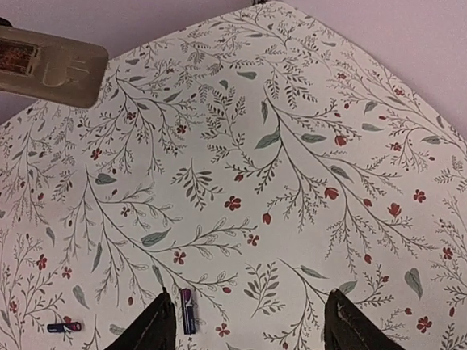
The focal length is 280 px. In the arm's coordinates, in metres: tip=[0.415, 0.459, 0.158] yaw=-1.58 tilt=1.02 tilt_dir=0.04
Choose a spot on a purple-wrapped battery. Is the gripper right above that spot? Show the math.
Purple-wrapped battery: pixel (187, 306)
Where the gripper would land: (261, 315)
Gap right in the picture ≈ -0.066 m
Gap up in the picture ≈ 0.007 m
Picture right, in the arm's axes = (cos(yaw), sin(yaw)) = (cos(-1.58), sin(-1.58)) = (-0.009, -1.000)
Picture up, in the arm's axes = (-sin(yaw), cos(yaw)) = (1.000, -0.009)
Move = gap right × picture right + gap up × picture up = -0.066 × (-0.009, -1.000) + 0.007 × (1.000, -0.009) = (0.008, 0.066) m
New position = tip + move = (0.415, 0.459) + (0.008, 0.066) = (0.423, 0.525) m
Length of the move = √(0.008² + 0.066²) = 0.066 m
Lined up (within 0.02 m)? 0.066 ≥ 0.02, so no
